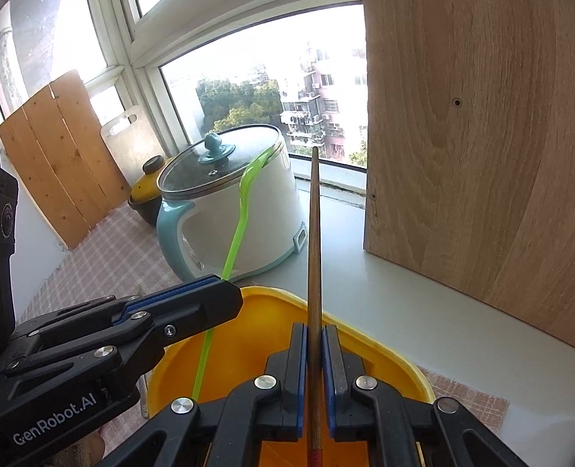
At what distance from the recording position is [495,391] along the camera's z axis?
16.7cm

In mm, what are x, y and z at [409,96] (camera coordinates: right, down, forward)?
(107, -129, 202)

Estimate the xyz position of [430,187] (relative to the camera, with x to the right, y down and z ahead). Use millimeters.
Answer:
(140, -48, 235)

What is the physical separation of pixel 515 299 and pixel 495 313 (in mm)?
32

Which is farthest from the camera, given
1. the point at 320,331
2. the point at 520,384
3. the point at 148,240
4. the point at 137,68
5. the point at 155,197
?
the point at 137,68

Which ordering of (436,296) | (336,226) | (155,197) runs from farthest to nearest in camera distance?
(155,197), (336,226), (436,296)

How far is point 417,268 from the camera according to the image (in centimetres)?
29.5

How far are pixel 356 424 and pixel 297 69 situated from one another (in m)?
0.468

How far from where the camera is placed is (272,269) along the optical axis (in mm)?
356

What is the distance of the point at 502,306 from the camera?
8.77 inches

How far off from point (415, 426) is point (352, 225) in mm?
343

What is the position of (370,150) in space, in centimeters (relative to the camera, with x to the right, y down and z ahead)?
(8.6, -8.9, 26.4)

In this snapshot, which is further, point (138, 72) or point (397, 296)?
point (138, 72)

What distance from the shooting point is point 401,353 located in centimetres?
23.4

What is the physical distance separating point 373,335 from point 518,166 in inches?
8.76

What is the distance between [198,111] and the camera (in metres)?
0.643

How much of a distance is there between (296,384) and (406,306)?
239mm

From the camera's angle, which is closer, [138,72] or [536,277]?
[536,277]

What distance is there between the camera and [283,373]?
8.1cm

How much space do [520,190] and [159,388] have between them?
0.312 m

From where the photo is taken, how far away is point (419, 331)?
0.245m

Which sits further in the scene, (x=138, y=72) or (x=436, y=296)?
(x=138, y=72)

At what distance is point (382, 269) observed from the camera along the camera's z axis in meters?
0.316
